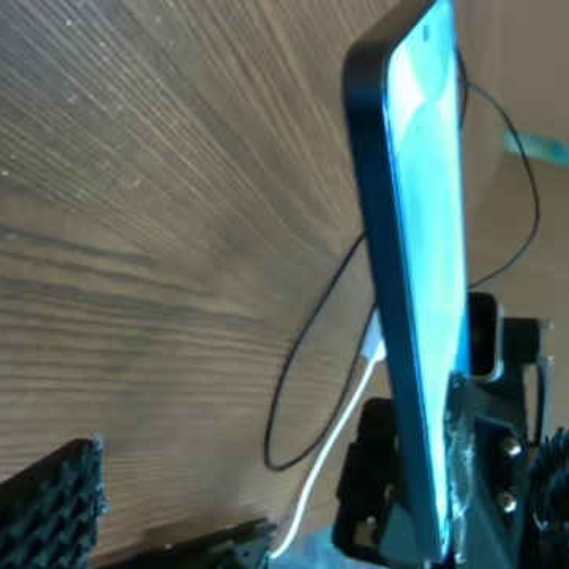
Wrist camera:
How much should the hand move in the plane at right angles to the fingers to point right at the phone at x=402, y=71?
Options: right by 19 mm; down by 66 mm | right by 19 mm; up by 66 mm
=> right by 19 mm; up by 66 mm
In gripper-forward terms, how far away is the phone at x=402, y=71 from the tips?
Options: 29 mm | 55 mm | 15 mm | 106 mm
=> 29 mm
